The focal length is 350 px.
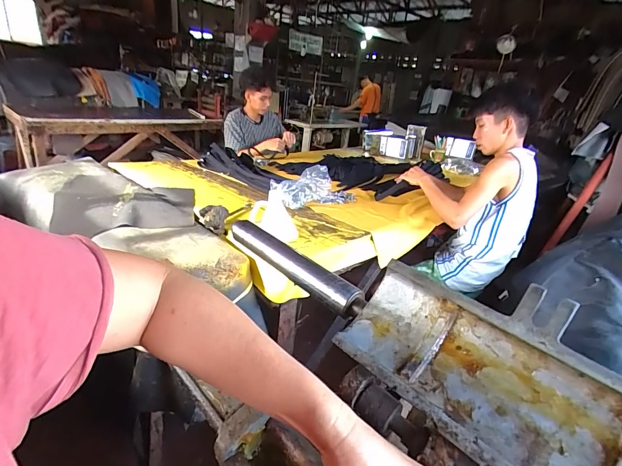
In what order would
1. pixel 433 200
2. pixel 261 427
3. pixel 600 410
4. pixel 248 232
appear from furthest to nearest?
pixel 433 200 > pixel 248 232 > pixel 261 427 > pixel 600 410

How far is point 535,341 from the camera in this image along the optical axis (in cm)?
29.2

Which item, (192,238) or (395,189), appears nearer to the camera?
(192,238)

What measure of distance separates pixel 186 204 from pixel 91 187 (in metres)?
0.346

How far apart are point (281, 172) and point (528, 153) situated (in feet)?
4.058

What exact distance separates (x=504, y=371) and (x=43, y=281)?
36.0 cm

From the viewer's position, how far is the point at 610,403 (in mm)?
262

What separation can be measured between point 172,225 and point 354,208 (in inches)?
29.97

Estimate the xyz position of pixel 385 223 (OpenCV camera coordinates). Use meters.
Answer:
(0.291, -0.038, 1.352)

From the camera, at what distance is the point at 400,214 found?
150.2cm

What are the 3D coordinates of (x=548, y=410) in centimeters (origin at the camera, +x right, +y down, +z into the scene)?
(19.1, 14.3, 27.9)

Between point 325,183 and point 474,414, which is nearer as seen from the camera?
point 474,414

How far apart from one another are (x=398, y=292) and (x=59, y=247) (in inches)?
12.04

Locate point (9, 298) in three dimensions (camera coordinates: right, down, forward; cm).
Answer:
(-17.6, 3.8, 20.3)

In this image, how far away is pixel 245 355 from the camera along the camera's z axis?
27.7cm

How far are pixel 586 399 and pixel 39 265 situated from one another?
405mm

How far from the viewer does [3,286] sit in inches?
7.85

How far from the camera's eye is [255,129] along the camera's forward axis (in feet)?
8.742

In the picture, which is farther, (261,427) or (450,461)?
(261,427)

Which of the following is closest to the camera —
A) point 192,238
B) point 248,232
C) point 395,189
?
point 248,232

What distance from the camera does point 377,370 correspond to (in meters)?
0.325

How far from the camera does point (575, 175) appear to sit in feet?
7.749

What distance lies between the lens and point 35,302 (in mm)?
217
